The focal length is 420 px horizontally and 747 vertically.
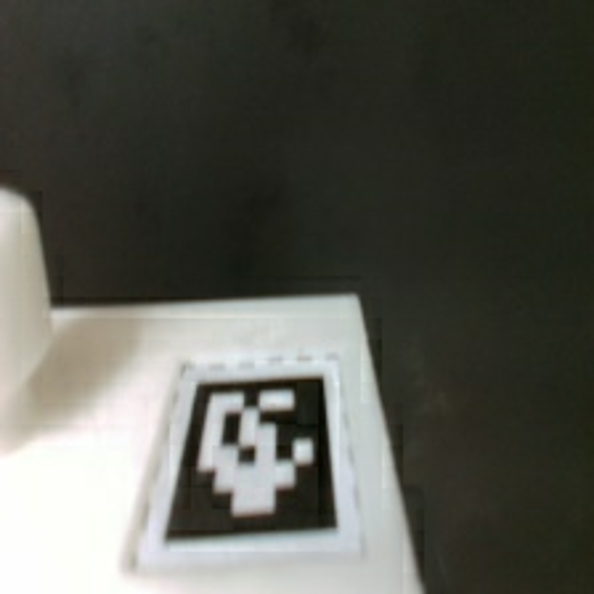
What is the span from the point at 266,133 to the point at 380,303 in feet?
0.153

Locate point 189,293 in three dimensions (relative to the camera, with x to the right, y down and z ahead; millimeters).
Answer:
(-35, 0, 130)

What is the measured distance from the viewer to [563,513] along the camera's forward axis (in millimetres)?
154

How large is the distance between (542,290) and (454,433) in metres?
0.038

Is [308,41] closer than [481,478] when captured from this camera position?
Yes

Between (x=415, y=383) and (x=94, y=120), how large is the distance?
10.8 centimetres

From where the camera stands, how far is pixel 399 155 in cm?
12.4

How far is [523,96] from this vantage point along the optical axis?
0.123 meters

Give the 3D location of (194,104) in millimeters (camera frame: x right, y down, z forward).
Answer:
(-30, -30, 118)

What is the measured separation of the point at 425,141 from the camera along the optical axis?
0.124m

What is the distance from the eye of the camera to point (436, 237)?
0.130 meters

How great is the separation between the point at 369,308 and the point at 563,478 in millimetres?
82

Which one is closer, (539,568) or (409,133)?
(409,133)

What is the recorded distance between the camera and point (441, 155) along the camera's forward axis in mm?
125

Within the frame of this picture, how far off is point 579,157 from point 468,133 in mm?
36

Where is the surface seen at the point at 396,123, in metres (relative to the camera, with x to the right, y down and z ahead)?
(0.028, -0.028, 0.122)

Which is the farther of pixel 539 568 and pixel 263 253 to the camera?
pixel 539 568

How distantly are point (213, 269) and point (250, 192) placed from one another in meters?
0.018

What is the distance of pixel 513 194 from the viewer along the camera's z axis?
0.422 ft

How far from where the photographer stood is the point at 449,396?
142 millimetres

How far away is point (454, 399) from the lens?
5.60 inches
